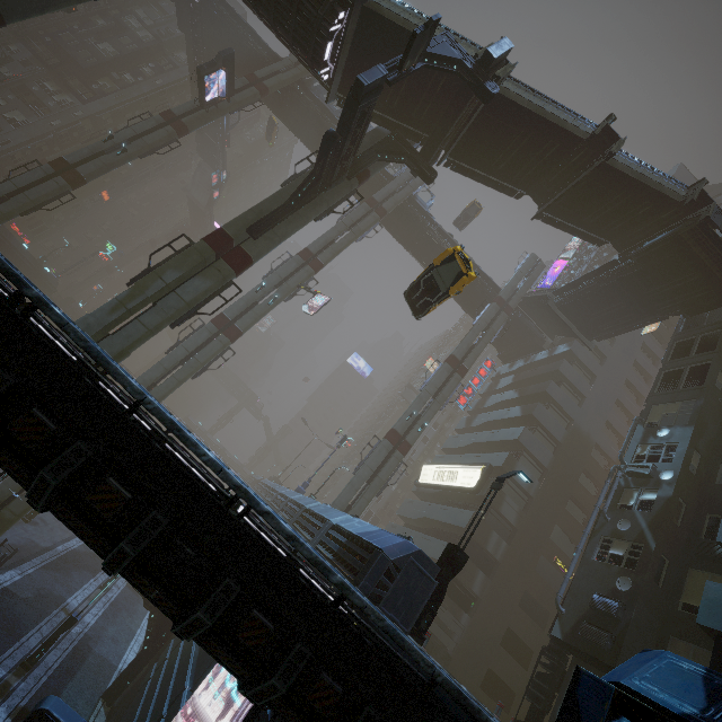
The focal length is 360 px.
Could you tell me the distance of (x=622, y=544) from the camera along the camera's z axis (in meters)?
17.0

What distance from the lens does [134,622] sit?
88.3 feet

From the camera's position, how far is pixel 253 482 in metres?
59.6

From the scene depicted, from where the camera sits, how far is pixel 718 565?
14.9 metres

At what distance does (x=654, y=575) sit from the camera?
50.3 feet

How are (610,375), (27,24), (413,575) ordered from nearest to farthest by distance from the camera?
1. (413,575)
2. (610,375)
3. (27,24)

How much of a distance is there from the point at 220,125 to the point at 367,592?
2278 inches

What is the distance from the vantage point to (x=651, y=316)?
26141 mm

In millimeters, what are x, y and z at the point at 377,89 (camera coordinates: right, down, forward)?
(656, -10880, 14477)

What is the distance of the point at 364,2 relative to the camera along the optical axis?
52.9 ft

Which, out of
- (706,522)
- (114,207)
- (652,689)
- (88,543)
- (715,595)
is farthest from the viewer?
(114,207)

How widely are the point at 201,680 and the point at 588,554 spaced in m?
17.7

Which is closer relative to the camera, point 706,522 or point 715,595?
point 715,595

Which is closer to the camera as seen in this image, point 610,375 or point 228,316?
point 228,316

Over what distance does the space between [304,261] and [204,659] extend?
25389 millimetres

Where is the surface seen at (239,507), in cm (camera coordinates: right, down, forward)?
(-268, 323, 799)

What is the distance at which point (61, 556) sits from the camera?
26516 millimetres

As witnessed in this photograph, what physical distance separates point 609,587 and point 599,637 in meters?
2.35

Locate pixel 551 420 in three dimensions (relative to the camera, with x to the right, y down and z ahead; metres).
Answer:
(17.39, 5.42, 33.03)

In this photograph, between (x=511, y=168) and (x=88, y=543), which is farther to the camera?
(x=511, y=168)

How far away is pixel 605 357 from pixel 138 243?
85095 millimetres

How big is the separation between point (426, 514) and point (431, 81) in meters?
32.1

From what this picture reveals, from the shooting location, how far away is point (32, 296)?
421cm
